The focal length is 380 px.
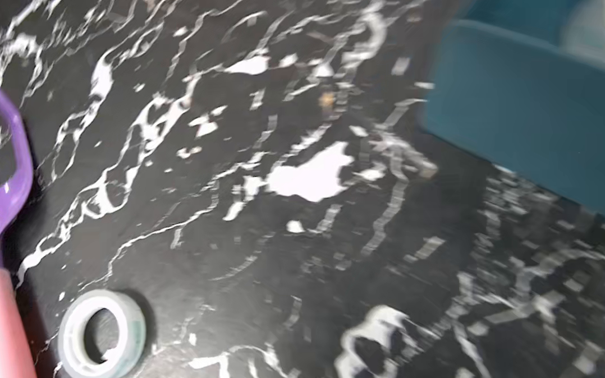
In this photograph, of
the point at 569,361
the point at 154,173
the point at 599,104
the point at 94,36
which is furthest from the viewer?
the point at 94,36

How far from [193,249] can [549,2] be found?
8.15 inches

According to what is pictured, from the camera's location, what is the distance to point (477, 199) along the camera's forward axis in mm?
182

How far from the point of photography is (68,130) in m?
0.220

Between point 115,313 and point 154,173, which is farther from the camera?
point 154,173

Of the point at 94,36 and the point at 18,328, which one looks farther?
the point at 94,36

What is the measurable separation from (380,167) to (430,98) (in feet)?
0.119

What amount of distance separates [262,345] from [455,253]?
0.307 ft

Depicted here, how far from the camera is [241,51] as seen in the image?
223 mm

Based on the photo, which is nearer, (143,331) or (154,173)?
(143,331)

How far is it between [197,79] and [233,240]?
3.77 inches

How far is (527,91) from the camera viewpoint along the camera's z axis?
0.144 metres

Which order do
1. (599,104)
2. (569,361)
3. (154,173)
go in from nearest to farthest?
(599,104)
(569,361)
(154,173)

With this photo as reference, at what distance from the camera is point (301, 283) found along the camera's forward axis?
6.95 inches

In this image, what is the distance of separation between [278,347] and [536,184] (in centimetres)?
13.2

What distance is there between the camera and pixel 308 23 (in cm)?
22.3

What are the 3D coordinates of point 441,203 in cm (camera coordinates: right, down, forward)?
(6.1, 0.7, 18.3)

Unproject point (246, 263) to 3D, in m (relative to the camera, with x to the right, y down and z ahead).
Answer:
(-0.029, 0.035, 0.182)

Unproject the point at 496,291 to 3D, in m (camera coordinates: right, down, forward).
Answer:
(0.078, 0.040, 0.169)

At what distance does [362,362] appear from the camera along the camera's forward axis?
164 mm

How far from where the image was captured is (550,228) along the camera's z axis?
175mm

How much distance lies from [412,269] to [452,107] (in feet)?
0.217

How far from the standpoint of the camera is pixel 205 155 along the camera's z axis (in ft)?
0.668
